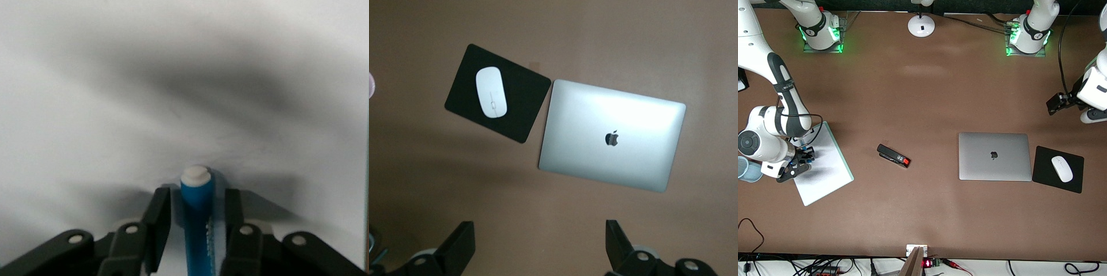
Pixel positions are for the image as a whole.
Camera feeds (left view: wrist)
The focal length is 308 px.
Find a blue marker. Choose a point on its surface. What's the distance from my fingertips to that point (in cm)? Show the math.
Where the fingertips would meet: at (199, 208), depth ≈ 16.4 cm
Blue marker: at (198, 223), depth ≈ 15.3 cm
Forward = object depth - fingertip depth = 15.3 - 16.4 = -1.1 cm
Right of the fingertips ≈ 0.0 cm
Down from the fingertips ≈ 0.4 cm
Total distance = sqrt(forward^2 + right^2 + down^2) = sqrt((-1.1)^2 + 0.0^2 + 0.4^2) = 1.2 cm
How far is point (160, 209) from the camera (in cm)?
13.7
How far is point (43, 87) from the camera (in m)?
0.16
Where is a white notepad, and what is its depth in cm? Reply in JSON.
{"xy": [203, 24], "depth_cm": 14.6}
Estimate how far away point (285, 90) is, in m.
0.15
